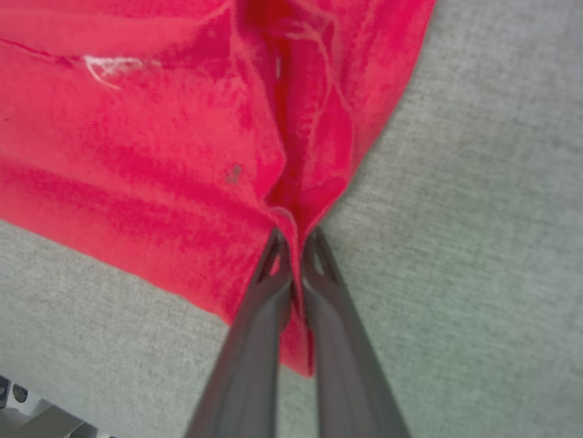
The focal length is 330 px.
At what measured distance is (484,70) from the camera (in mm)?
85

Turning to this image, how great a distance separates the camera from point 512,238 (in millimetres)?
89

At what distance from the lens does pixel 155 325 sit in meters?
0.12

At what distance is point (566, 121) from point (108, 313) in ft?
0.52

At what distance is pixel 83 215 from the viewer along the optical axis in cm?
11.2

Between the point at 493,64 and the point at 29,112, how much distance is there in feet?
0.48

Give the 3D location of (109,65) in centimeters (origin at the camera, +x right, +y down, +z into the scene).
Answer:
(-5.7, -4.8, 9.8)

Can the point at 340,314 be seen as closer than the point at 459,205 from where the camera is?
Yes

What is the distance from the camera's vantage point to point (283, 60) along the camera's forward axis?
90 mm

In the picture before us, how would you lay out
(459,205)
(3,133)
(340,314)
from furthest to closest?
(3,133)
(459,205)
(340,314)

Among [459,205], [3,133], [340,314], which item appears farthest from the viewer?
[3,133]

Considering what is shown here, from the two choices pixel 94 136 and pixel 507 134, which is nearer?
pixel 507 134

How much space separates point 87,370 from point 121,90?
4.25 inches

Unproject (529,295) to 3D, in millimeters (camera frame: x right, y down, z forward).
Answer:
(67, 22, 90)

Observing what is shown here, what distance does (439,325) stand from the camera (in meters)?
0.10

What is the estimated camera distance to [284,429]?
0.11 m

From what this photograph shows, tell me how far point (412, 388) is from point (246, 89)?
0.10 m

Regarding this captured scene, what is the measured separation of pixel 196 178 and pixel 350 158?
0.05 meters

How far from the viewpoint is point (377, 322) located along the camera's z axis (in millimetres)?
99

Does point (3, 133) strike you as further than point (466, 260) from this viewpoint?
Yes

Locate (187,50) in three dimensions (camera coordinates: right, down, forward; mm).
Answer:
(-30, -49, 93)

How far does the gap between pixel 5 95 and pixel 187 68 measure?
0.07 metres

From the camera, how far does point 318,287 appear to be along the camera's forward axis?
0.08m
